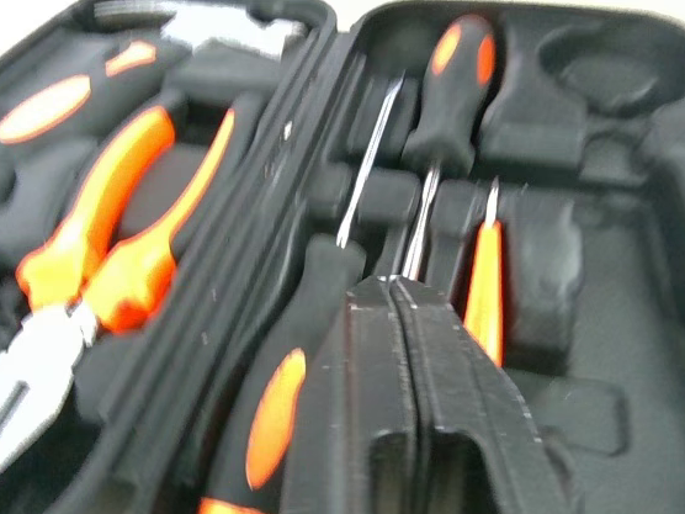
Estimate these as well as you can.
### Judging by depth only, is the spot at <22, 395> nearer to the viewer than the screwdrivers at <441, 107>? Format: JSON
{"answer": true}

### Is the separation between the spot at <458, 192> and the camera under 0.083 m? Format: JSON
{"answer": false}

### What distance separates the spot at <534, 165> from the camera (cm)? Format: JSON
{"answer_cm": 16.6}

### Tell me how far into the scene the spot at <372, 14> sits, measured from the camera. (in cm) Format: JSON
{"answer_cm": 21.5}

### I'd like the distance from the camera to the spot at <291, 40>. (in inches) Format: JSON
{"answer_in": 8.4}

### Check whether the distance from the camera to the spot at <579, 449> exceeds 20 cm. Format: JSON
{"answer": false}

